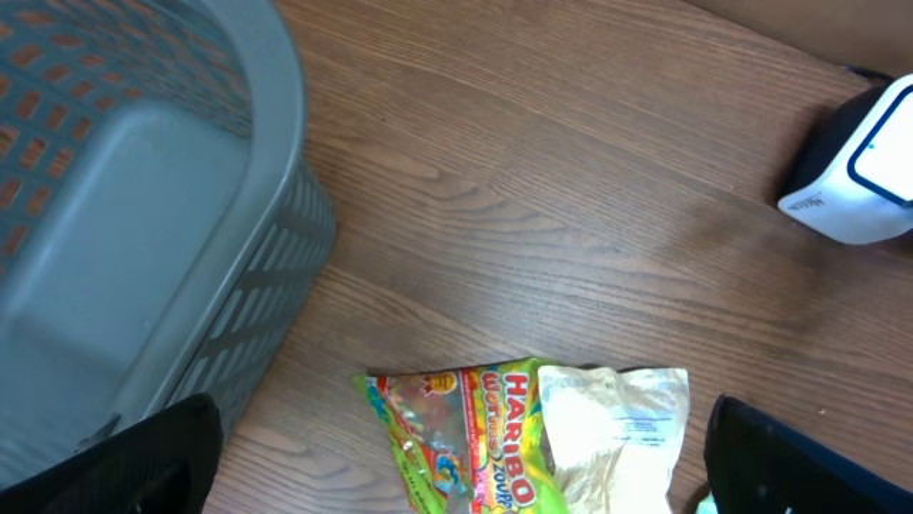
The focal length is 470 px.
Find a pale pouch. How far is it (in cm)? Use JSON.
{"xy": [614, 413], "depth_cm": 38.2}
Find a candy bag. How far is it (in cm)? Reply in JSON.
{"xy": [461, 414], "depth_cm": 39.1}
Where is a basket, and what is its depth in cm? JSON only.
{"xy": [166, 213], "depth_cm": 42.6}
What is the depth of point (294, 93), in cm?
17.1
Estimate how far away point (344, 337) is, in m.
0.430
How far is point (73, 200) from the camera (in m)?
0.423
